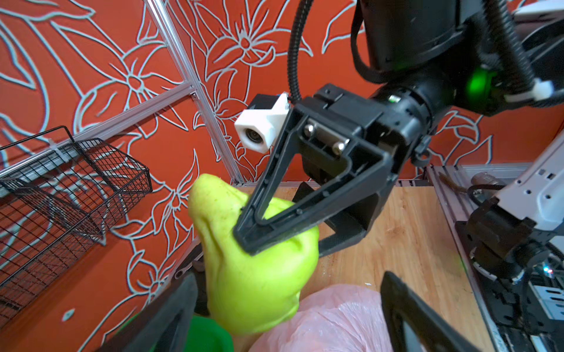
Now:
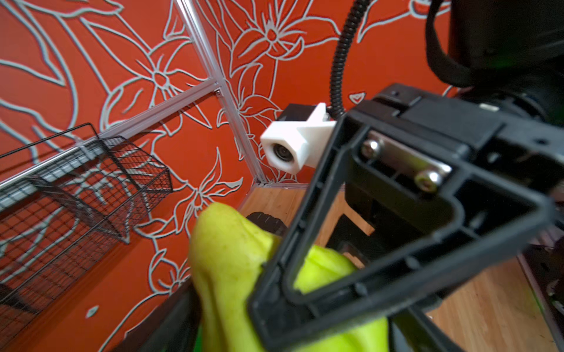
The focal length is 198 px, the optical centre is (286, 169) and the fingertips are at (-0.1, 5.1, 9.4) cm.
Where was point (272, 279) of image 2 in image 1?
[248, 215]
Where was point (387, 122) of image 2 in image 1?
[319, 112]
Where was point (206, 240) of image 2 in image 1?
[202, 196]
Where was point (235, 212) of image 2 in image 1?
[220, 179]
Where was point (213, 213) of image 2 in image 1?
[204, 180]
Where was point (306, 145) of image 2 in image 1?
[273, 129]
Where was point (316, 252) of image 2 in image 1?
[277, 200]
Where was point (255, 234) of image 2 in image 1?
[235, 192]
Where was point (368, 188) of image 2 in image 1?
[310, 158]
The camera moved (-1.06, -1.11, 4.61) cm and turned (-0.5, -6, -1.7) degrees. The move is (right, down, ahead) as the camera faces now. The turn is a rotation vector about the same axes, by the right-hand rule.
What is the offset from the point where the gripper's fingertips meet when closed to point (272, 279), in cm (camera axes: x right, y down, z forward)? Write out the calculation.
Same point in image 1: (248, 215)
Lens distortion: small
With the camera's turn undone = (248, 215) rotated by (0.5, 6, 1.7) degrees = (268, 212)
Shift in y = 212 - 279 = -67 px
Pixels from centre = 212 - 169 = 43 px
Depth = (focal length × move down - pixels from centre × move ahead) / shift = (198 × (-1.11) - 43 × 4.61) / (-67) = (-219.78 - 198.23) / (-67) = -418.01 / (-67) = 6.2 cm
Right of the camera ≈ -0.4 cm
Down from the camera ≈ 3.3 cm
From the fingertips = (right, down, depth) - fingertips = (-0.4, 3.3, 6.2) - (-0.1, 5.1, 9.4) = (-0.3, -1.8, -3.2) cm
Would the fingertips close on that exact spot? no
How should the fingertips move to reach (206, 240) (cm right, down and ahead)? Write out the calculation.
Same point in image 1: (202, 196)
Lens distortion: small
With the camera's turn undone = (202, 196) rotated by (0.5, 6, 1.7) degrees = (225, 191)
Shift in y = 191 - 240 = -49 px
Pixels from centre = 191 - 169 = 22 px
Depth = (focal length × move down - pixels from centre × move ahead) / shift = (198 × (-1.11) - 22 × 4.61) / (-49) = (-219.78 - 101.42) / (-49) = -321.2 / (-49) = 6.6 cm
Right of the camera ≈ -2.6 cm
Down from the camera ≈ 2.2 cm
From the fingertips = (right, down, depth) - fingertips = (-2.6, 2.2, 6.6) - (-0.1, 5.1, 9.4) = (-2.5, -2.9, -2.8) cm
Would the fingertips close on that exact spot? no
